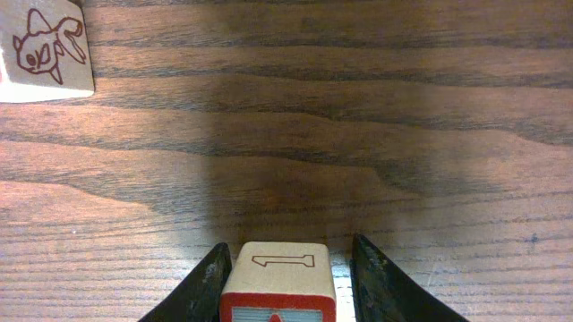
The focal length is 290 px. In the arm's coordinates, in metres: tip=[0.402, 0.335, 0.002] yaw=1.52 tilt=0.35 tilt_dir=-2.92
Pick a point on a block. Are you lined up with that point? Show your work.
Block: pixel (279, 286)
Going straight down, the gripper lands at: (283, 266)
Offset right in the image ≈ 0.001 m
Offset up in the image ≈ 0.002 m
Image right, in the arm's axes = (cos(yaw), sin(yaw)) = (cos(1.52), sin(1.52)) = (0.051, 0.999)
Image up, in the arm's axes = (-sin(yaw), cos(yaw)) = (-0.999, 0.051)
Move = offset right × image right + offset up × image up = 0.001 × (0.051, 0.999) + 0.002 × (-0.999, 0.051) = (-0.002, 0.001) m
New position = tip + move = (0.402, 0.335) + (-0.002, 0.001) = (0.400, 0.336) m
Distance to move = √((-0.002)² + 0.001²) = 0.002 m
Lined up (within 0.02 m)? 0.002 < 0.02, so yes
